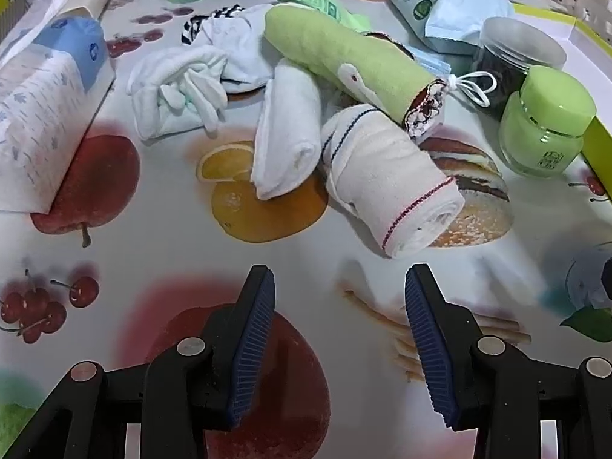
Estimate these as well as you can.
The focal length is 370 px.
Q: The length of the white cloth at pixel 380,175 is what?
A: 80 millimeters
Q: Set the gripper width for the white cloth at pixel 380,175: how wide is it?
A: 43 millimeters
Q: Say the depth of the green towel at pixel 373,68.
A: 181 millimeters
Q: What's the spatial distance between the tissue pack at pixel 37,137 and the green towel at pixel 373,68?
A: 191 millimeters
